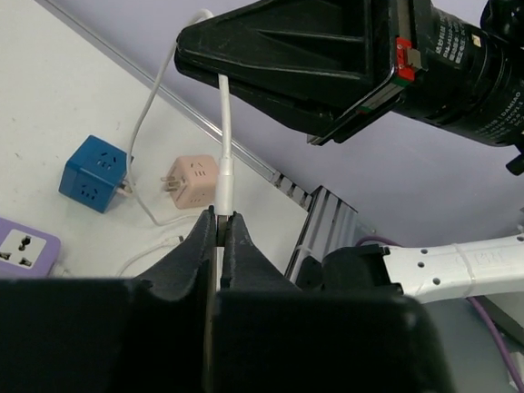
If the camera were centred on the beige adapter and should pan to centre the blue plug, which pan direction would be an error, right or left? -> right
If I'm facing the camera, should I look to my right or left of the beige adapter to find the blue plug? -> right
